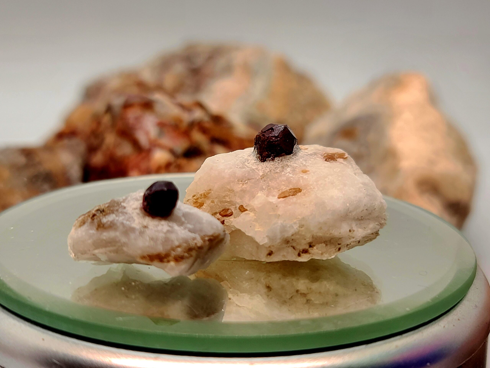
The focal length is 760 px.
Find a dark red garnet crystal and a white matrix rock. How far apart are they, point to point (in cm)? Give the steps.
Dark red garnet crystal: pixel (274, 142), depth ~ 11.8 cm
White matrix rock: pixel (290, 202), depth ~ 11.0 cm
Difference across the image ~ 0.9 cm
Depth difference = 11.8 - 11.0 = 0.8 cm
Distance = sqrt(difference across the image**2 + depth difference**2) = sqrt(0.9**2 + 0.8**2) = 1.2 cm
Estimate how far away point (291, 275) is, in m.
0.112
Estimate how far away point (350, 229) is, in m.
0.110
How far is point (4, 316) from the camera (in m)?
0.103
